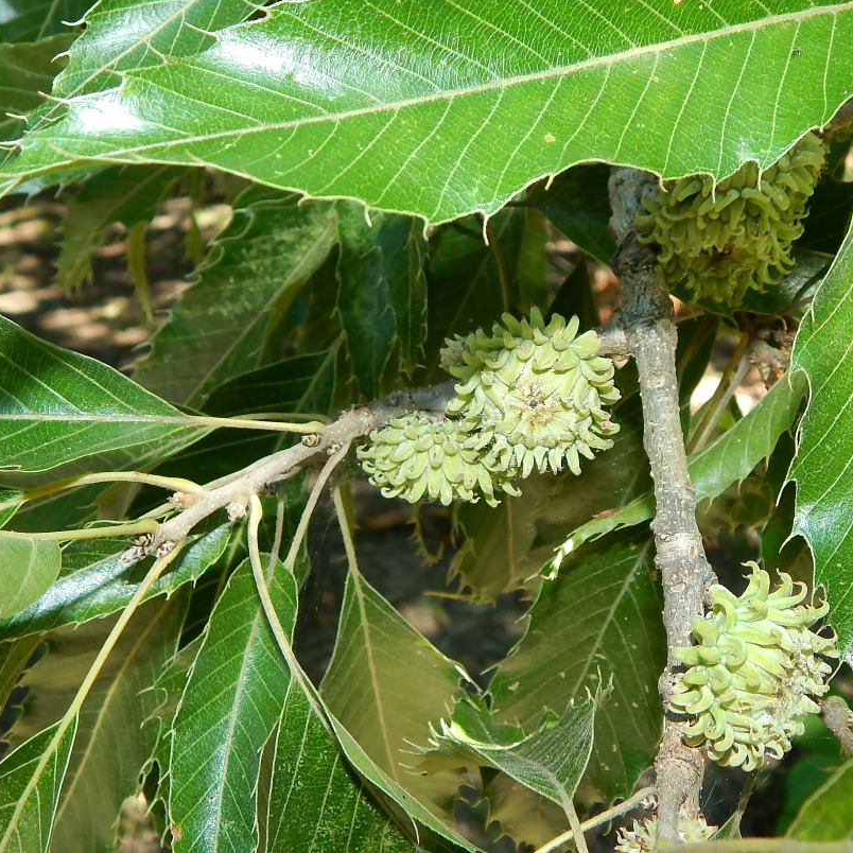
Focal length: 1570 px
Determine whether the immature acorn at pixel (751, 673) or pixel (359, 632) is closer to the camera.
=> immature acorn at pixel (751, 673)
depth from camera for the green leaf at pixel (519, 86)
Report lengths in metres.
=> 0.202
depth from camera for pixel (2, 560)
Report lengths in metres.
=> 0.206
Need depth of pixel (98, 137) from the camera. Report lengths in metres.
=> 0.184
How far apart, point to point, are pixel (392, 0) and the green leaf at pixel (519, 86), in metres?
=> 0.020
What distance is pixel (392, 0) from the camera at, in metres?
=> 0.200
